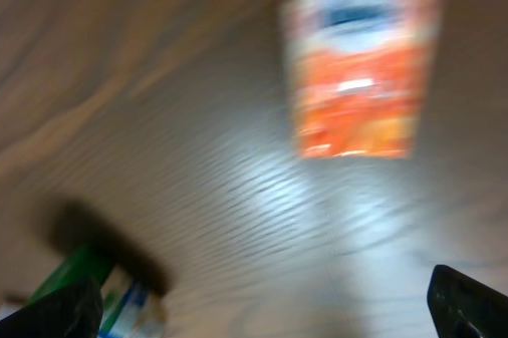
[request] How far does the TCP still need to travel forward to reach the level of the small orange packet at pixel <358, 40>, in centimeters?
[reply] ~9.1 cm
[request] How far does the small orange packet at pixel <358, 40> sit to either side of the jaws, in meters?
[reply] right 0.046 m
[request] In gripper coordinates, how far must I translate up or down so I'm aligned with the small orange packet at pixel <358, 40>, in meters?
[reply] up 0.067 m
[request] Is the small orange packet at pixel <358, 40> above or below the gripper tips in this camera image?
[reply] above
